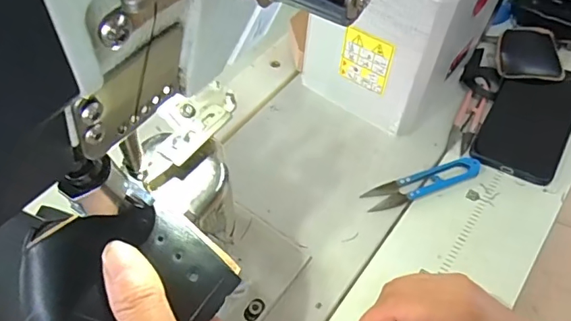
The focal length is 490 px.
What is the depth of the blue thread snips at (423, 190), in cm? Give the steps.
Endpoints: (359, 197), (475, 159)
Real span ≈ 11.5 cm
Span in pixels = √((475 - 359)² + (197 - 159)²) = 122 px
Distance from the camera = focal length · real span / span in pixels = 490 · 11.5 / 122 = 46.2 cm
